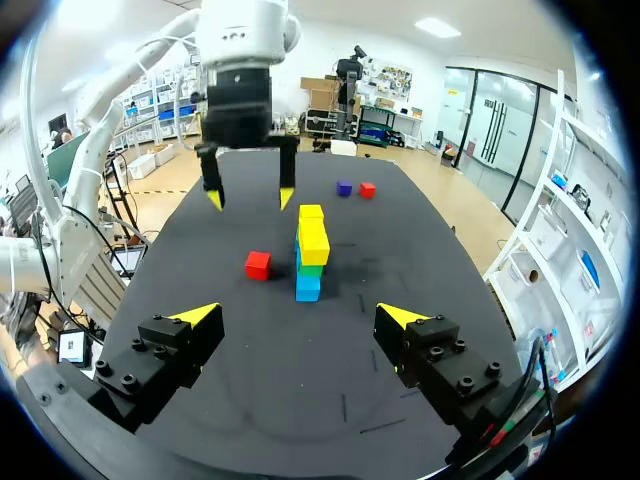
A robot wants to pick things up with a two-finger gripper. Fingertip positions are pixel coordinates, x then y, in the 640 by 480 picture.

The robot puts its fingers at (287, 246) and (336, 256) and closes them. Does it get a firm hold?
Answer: Yes

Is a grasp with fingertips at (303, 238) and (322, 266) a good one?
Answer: No

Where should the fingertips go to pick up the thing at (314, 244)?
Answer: [[287, 232], [336, 259]]

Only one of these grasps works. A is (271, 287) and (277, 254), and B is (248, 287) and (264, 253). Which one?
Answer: B

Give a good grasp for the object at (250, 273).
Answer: [[243, 266], [276, 273]]

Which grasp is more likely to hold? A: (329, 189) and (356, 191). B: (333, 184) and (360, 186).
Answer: A

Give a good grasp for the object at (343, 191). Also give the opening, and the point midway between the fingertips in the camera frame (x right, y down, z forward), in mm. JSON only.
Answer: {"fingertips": [[332, 188], [354, 193]], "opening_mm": 58, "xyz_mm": [93, -107, 526]}

